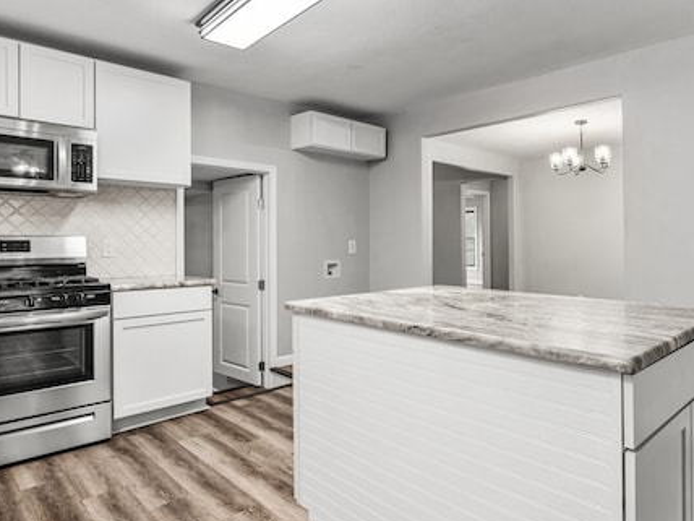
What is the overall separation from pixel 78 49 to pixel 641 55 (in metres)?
3.75

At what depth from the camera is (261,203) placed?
455 cm

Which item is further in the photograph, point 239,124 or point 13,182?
point 239,124

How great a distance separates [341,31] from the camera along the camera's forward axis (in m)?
3.06

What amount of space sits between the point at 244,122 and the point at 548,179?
4.72 m

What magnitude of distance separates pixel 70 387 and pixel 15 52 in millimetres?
1964

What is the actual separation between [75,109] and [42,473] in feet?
6.95

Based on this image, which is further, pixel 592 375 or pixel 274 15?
pixel 274 15

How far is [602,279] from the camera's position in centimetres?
671

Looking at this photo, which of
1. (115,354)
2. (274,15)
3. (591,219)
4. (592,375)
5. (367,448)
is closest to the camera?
(592,375)

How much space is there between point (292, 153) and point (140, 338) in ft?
7.09

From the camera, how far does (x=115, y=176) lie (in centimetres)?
344

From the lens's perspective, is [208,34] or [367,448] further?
[208,34]

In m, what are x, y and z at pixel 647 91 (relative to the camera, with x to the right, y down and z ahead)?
(2.01, -1.12, 3.19)

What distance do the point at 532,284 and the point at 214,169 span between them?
199 inches

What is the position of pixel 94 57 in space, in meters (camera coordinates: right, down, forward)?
(-1.72, -1.40, 3.58)

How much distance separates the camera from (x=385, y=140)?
5.07m

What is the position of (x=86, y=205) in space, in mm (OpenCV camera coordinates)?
(-1800, -388, 3640)

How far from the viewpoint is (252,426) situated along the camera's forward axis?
11.3ft

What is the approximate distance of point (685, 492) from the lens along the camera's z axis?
1315 mm

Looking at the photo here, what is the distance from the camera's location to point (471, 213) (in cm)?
918

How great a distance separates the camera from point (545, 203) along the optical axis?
718 cm

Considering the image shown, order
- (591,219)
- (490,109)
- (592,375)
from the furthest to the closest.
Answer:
(591,219) → (490,109) → (592,375)
